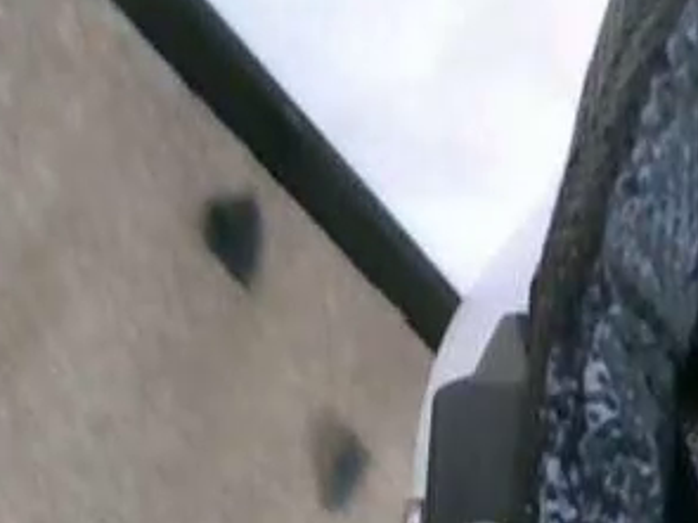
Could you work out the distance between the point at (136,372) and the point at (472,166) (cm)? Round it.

~22 cm

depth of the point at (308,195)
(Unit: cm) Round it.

~54 cm

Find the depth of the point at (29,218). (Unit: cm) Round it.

~44 cm

